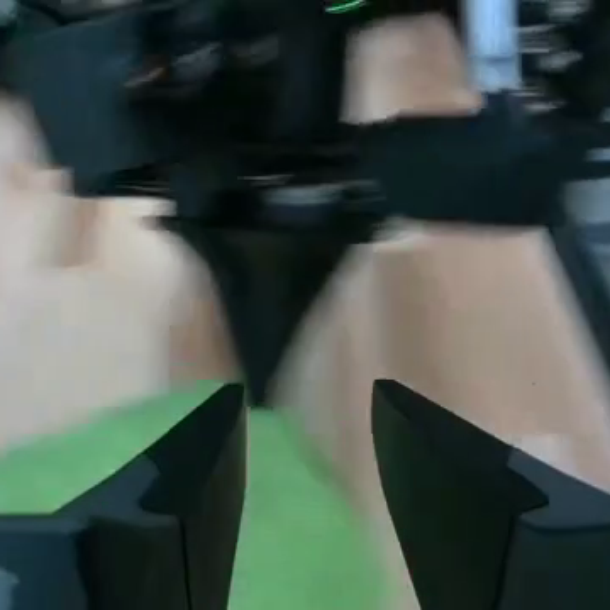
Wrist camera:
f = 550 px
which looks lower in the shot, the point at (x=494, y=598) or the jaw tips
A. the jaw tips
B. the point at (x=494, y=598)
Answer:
B. the point at (x=494, y=598)
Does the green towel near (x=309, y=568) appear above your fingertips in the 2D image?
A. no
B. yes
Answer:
A. no
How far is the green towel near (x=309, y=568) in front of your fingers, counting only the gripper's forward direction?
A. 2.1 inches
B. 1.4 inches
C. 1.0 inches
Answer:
A. 2.1 inches
